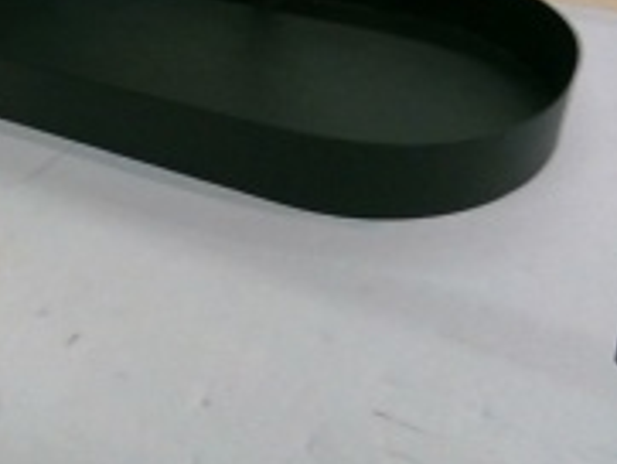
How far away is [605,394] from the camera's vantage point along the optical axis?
0.672 feet

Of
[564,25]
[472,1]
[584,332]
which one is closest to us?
[584,332]

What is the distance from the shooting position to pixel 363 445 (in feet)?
0.613

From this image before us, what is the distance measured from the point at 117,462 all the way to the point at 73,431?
0.015m

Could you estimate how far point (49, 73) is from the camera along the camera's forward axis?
25.6cm

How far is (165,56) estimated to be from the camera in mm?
328

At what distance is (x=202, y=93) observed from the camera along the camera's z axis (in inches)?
12.00

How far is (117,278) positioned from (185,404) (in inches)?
2.00

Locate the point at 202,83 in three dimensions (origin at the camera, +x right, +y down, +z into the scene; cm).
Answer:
(-4.5, -6.3, 31.1)

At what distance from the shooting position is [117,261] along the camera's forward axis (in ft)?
0.746

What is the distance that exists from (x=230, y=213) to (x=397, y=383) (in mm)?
82

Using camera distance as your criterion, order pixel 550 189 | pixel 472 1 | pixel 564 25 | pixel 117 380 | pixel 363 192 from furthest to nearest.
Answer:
pixel 472 1
pixel 564 25
pixel 550 189
pixel 363 192
pixel 117 380

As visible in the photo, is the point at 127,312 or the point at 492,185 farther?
the point at 492,185

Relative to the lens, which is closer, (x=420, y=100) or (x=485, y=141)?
(x=485, y=141)

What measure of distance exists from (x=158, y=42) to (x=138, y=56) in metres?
0.015

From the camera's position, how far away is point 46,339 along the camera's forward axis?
0.659ft

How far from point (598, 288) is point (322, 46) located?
16.6 centimetres

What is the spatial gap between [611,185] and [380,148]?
92 mm

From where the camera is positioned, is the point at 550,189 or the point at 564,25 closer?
the point at 550,189

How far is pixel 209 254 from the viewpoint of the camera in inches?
9.14

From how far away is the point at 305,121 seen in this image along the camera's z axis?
29.4 cm

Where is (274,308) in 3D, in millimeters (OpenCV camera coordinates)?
(-11, 22, 217)

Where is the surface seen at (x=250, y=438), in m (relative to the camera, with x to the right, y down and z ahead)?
(-0.015, 0.051, 0.184)
